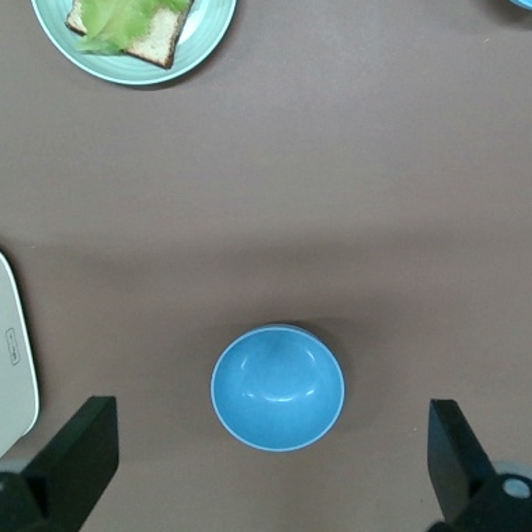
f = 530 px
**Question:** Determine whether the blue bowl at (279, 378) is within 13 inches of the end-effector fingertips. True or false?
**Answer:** false

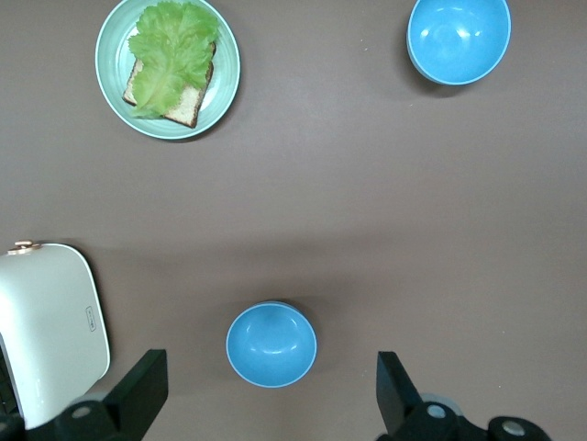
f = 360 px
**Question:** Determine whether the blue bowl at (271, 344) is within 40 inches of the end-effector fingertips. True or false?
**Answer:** true

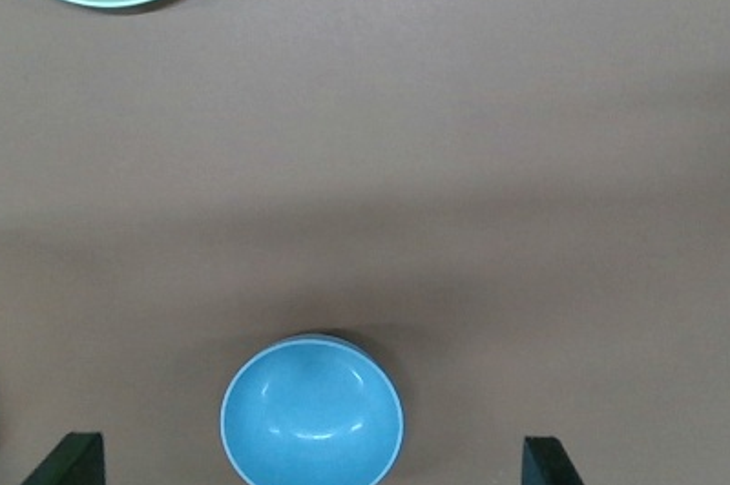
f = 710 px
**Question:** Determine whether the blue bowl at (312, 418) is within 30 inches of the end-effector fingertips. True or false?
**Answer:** true

